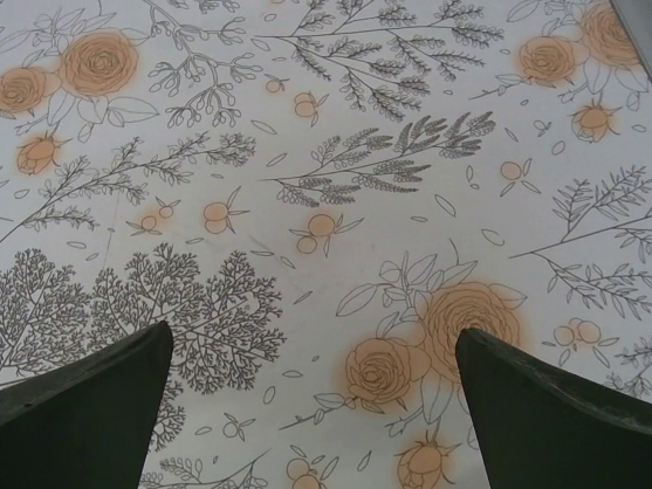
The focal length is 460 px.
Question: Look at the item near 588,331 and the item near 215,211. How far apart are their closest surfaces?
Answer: 6 inches

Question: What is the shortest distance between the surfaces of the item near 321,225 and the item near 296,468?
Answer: 4 inches

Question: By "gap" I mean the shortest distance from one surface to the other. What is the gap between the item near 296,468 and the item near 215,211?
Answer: 4 inches

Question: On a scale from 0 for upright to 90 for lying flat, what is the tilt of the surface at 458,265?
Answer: 90°

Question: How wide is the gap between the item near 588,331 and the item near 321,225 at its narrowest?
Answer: 4 inches

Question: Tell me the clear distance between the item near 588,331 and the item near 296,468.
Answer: 5 inches

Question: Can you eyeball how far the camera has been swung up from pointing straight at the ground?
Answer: 20°

